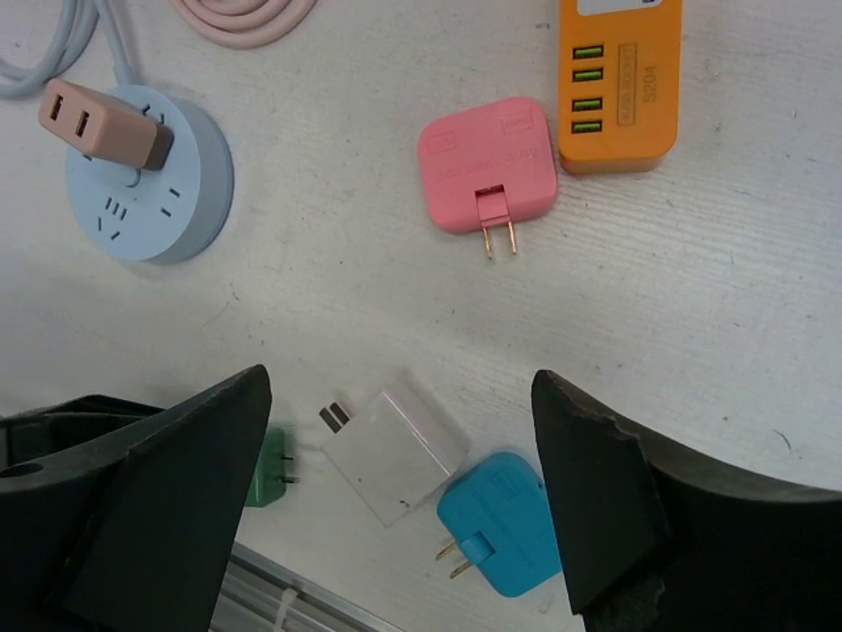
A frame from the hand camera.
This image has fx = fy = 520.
To narrow the gap between the pink plug at <487, 165> and the round blue socket by nudging only the round blue socket, which side of the round blue socket do you touch, left or right, in the camera's view? Format: JSON
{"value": "left"}

To widen the gap between the orange strip and the pink plug at <487, 165> by nudging only the pink plug at <487, 165>, which side of the pink plug at <487, 165> do you touch, right or left, in the camera's view? Format: JSON
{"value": "right"}

If this photo is mirrored horizontally, which side of the blue plug at <507, 520> will the round blue socket be on, left or right? Format: JSON
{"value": "right"}

In a horizontally flipped copy of this photo, which side would the tan plug at <99, 121> be on compared with the orange strip, left or right? Format: JSON
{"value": "right"}

With respect to the tan plug at <99, 121>, does a rightward slide of the gripper in the camera image move it toward it or away from it? Format: JSON
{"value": "away from it"}

Printing this photo line by line beginning at the top, would the pink plug at <487, 165> start printing later than the blue plug at <507, 520>? Format: JSON
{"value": "no"}

